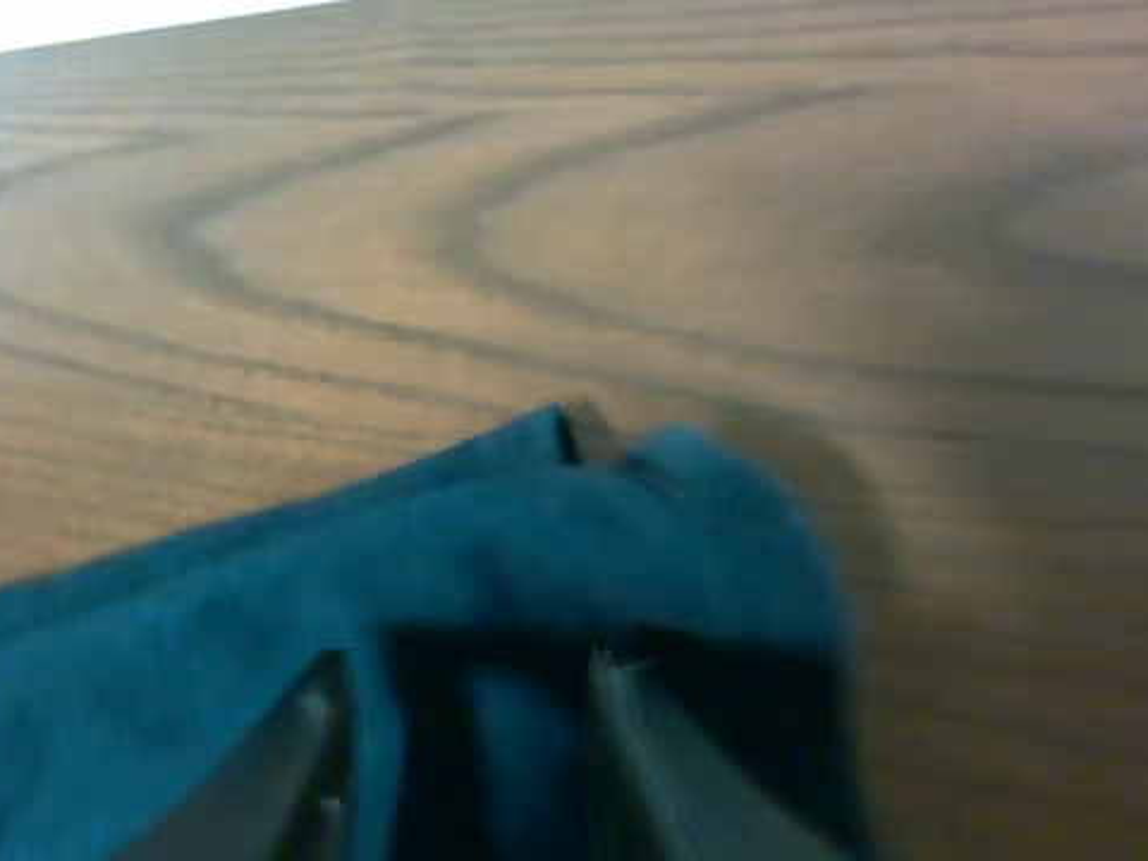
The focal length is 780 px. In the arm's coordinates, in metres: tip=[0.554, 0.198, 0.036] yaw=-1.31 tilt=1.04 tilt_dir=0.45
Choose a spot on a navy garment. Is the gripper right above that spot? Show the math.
Navy garment: pixel (8, 730)
Where the gripper would land: (531, 760)
Error right in the image ≈ -0.103 m
Error up in the image ≈ 0.009 m
Image right, in the arm's axes = (cos(yaw), sin(yaw)) = (cos(-1.31), sin(-1.31)) = (0.258, -0.966)
Image up, in the arm's axes = (-sin(yaw), cos(yaw)) = (0.966, 0.258)
Move = error right × image right + error up × image up = -0.103 × (0.258, -0.966) + 0.009 × (0.966, 0.258) = (-0.018, 0.102) m
Goal = tip + move = (0.554, 0.198) + (-0.018, 0.102) = (0.536, 0.300) m
Length of the move = √((-0.018)² + 0.102²) = 0.104 m
Lined up (within 0.02 m)? 0.104 ≥ 0.02, so no
